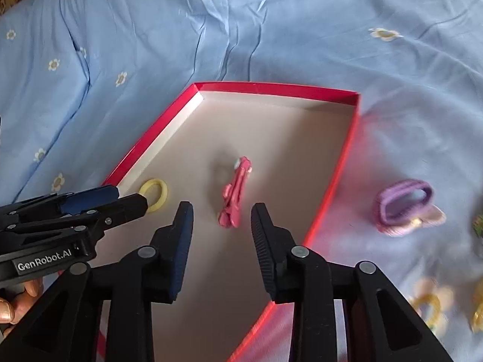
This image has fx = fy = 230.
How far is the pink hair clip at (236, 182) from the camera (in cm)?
19.3
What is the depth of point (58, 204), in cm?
16.4
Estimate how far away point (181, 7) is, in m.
0.411
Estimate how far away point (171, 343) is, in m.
0.120
